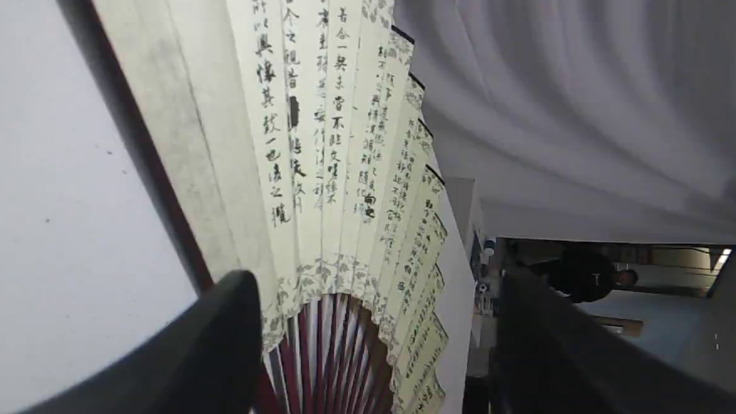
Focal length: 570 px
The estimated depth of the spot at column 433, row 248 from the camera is 0.573 m.
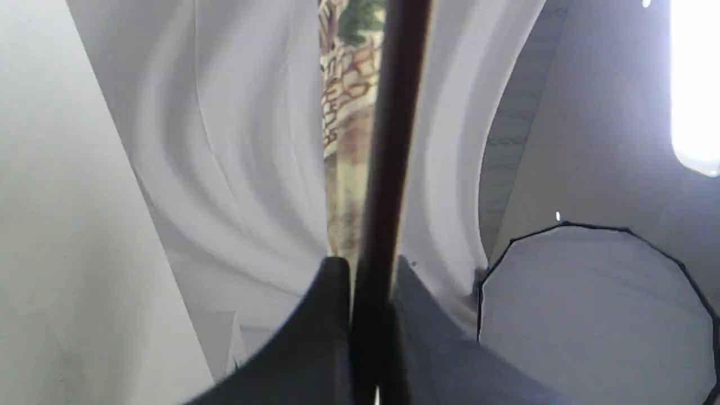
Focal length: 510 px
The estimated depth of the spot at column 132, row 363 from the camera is 0.454 m.
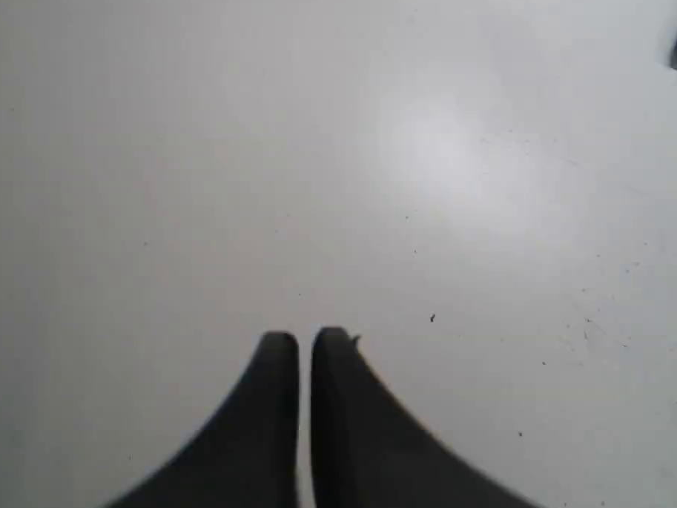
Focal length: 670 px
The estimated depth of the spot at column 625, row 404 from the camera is 0.326 m.
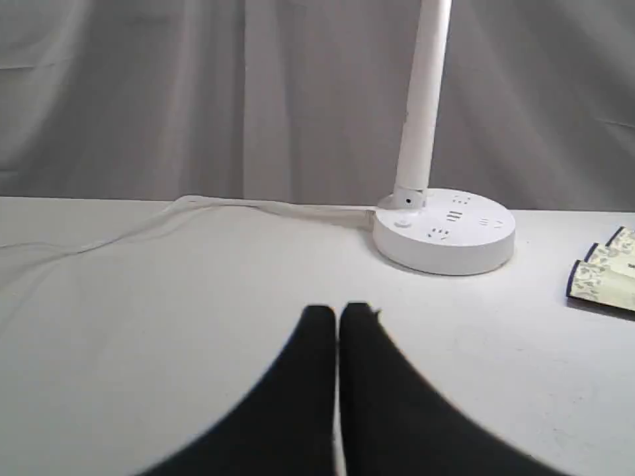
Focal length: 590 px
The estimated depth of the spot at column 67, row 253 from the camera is 0.602 m.
